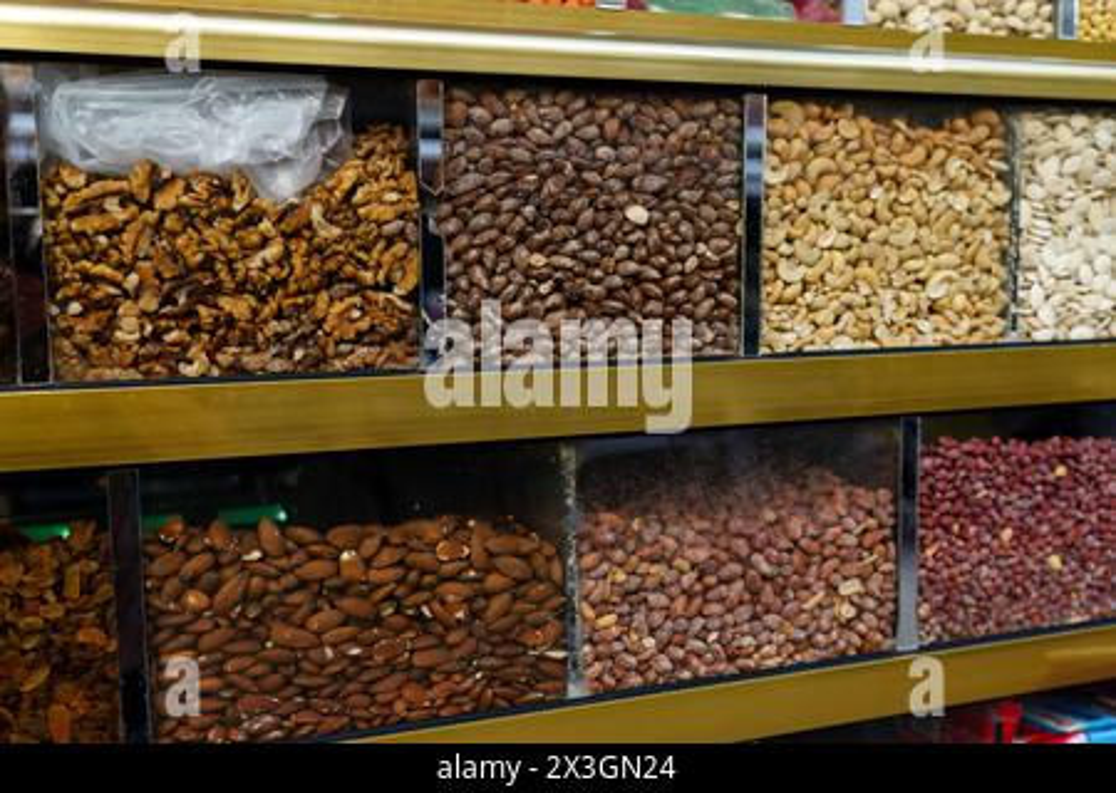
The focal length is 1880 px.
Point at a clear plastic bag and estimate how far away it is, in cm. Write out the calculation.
Location: (199, 125)
Endpoints: (40, 117), (348, 135)
Apparent size = √((348 − 40)² + (135 − 117)²) = 309 px
True size ≈ 21.0 cm
Distance = focal length × true size ÷ apparent size = 1880 × 21.0 ÷ 309 = 127.8 cm
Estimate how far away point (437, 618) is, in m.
1.358
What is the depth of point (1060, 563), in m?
1.561
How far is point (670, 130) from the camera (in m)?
1.394
